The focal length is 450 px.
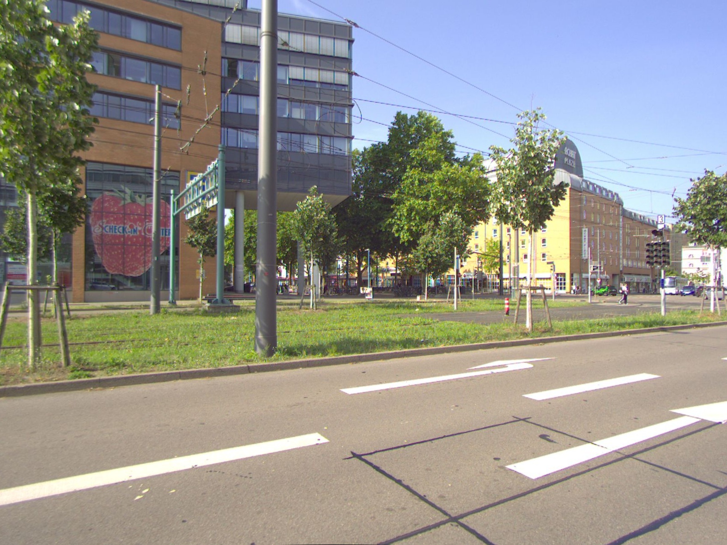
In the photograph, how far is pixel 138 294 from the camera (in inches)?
1371

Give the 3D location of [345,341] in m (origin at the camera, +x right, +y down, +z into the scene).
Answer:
(-0.37, 1.34, 9.06)

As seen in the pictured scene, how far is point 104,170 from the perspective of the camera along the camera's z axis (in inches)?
1507

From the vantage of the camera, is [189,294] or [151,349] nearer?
[151,349]

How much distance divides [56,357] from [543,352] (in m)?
8.91

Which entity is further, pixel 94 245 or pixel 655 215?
pixel 94 245

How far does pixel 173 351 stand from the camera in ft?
28.4

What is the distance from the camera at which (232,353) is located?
8.32 metres

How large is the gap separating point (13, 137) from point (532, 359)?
8.74 m

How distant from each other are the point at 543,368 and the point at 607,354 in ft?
7.82

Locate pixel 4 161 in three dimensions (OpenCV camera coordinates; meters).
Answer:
(-5.09, -1.50, 6.09)

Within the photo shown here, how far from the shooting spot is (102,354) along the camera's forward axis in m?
8.35

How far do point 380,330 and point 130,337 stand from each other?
21.9 feet

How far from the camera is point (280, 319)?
16503mm

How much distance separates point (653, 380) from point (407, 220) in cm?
4162

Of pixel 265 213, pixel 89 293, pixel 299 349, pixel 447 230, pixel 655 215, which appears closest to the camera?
pixel 265 213

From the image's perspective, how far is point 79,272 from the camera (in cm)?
3241

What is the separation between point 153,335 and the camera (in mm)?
11727

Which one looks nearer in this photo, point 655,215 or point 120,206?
point 655,215

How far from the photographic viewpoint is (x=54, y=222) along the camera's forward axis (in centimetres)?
1638

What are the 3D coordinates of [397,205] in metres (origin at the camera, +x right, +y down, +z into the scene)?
(3.39, -6.58, 46.05)

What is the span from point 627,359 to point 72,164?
10270mm

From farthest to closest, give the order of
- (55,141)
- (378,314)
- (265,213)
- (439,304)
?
(439,304)
(378,314)
(265,213)
(55,141)
